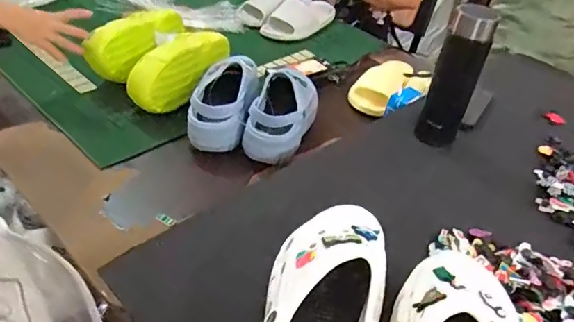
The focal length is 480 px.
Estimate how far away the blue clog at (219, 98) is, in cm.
88.4
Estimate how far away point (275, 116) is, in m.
0.829
